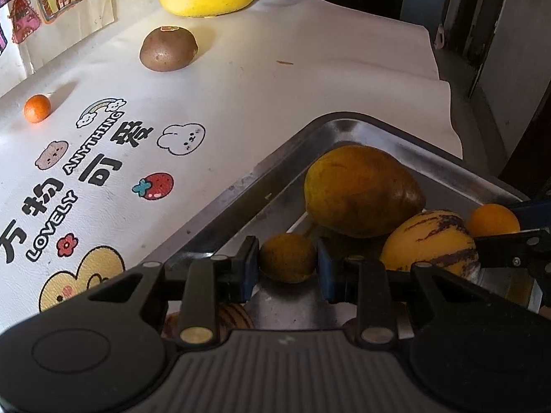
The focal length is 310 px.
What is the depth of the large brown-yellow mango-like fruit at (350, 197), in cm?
16.9
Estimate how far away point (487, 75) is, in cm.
130.6
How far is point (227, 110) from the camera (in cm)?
27.3
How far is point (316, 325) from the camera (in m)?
0.15
